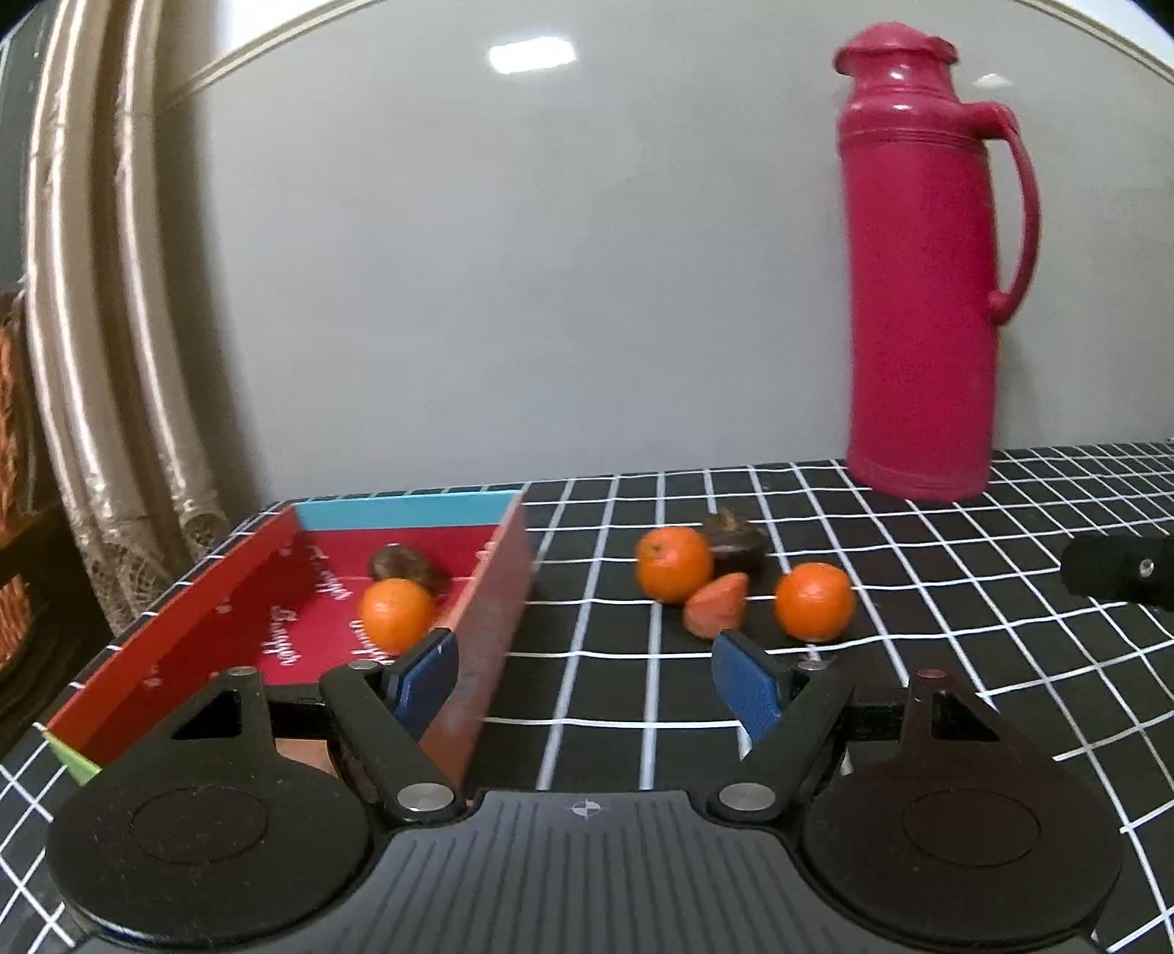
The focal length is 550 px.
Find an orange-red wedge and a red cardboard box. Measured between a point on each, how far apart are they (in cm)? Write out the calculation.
Orange-red wedge: pixel (717, 606), depth ≈ 25.5 cm
Red cardboard box: pixel (184, 610), depth ≈ 22.9 cm
Difference in the image plane ≈ 27.5 cm
Depth difference = 25.5 − 22.9 = 2.6 cm
Straight-line distance = √(difference in the image plane² + depth difference²) = √(27.5² + 2.6²) = 27.6 cm
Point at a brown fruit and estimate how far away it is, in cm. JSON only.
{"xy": [400, 566], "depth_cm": 29.9}
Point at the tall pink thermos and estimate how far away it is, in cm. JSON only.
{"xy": [918, 293], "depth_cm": 31.1}
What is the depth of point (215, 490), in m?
0.533
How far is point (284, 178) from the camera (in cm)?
43.3
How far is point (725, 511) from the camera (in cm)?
31.7
